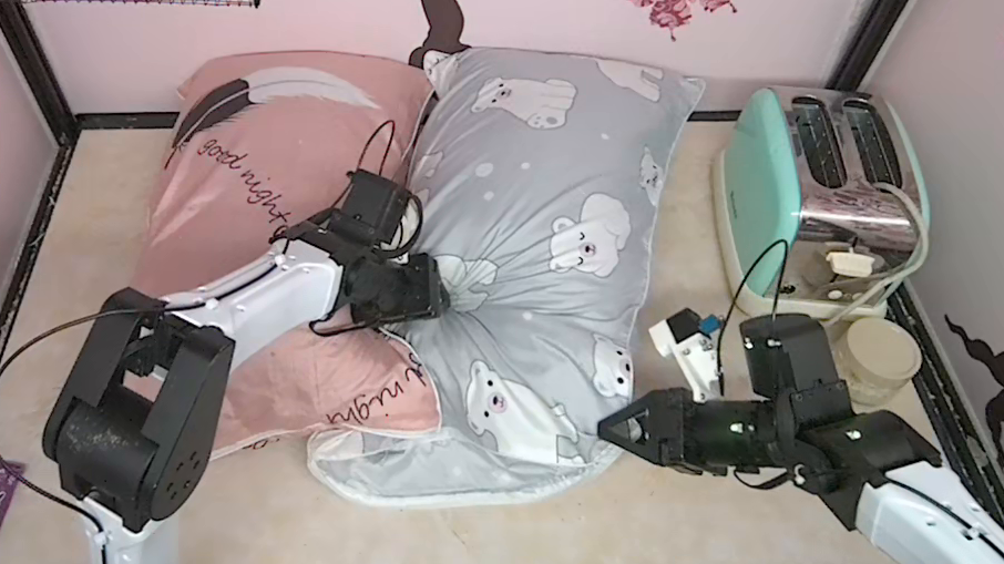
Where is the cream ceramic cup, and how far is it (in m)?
(876, 345), 0.912 m
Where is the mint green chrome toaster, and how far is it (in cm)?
(829, 188), 89.5 cm
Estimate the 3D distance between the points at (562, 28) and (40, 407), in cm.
85.6
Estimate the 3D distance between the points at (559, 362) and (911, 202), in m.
0.44
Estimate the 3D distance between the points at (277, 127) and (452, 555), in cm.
54.9
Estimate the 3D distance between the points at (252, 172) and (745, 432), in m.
0.60
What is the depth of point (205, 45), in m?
1.28
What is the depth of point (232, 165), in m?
0.98
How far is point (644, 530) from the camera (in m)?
0.86
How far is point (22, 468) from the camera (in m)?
0.89
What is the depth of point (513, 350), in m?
0.84
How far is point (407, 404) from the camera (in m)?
0.85
